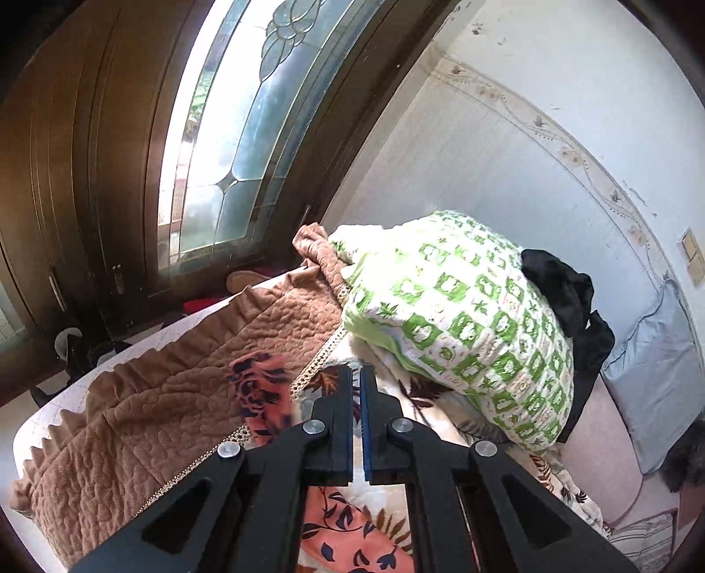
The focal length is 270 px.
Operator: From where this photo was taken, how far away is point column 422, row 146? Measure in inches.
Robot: Somewhere near 28.6 in.
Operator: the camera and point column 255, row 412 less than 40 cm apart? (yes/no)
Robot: yes
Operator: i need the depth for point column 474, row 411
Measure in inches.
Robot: It's roughly 16.3 in from the lens.
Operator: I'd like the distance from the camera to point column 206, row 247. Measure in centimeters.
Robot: That's 65.1 cm.
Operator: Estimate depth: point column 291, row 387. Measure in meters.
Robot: It's about 0.306 m away.
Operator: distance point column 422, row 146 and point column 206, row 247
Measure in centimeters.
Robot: It's about 71.0 cm.
